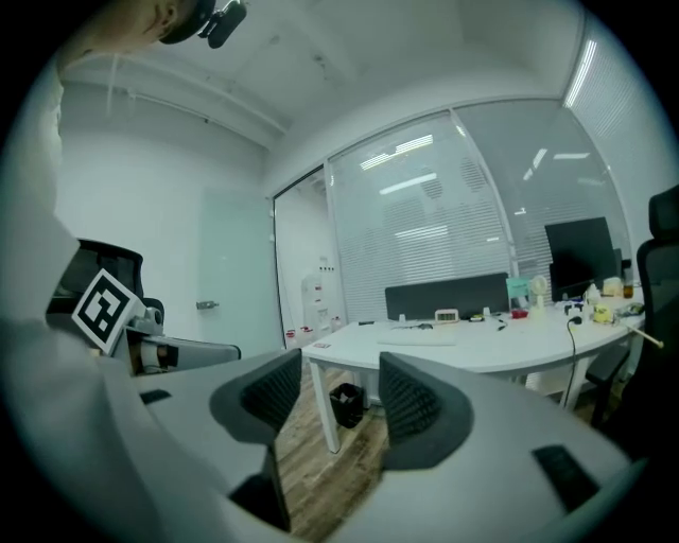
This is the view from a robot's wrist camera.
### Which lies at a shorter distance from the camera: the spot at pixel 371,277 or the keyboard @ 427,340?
That would be the keyboard @ 427,340.

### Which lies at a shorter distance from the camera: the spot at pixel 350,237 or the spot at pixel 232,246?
That would be the spot at pixel 350,237.

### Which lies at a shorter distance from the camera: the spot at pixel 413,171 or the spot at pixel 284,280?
That would be the spot at pixel 413,171.

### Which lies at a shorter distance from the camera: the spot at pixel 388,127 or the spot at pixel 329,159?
That would be the spot at pixel 388,127.

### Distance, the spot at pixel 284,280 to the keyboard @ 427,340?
Roughly 2.09 m in a straight line.

